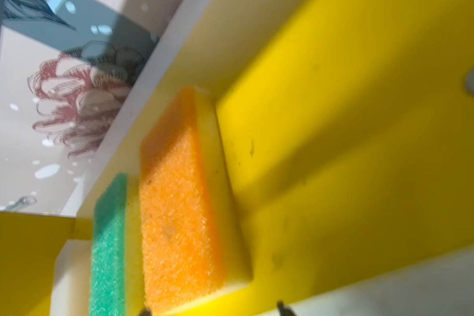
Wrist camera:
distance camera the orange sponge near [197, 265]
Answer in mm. 131 millimetres.
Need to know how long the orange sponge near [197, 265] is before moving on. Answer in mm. 110 millimetres.
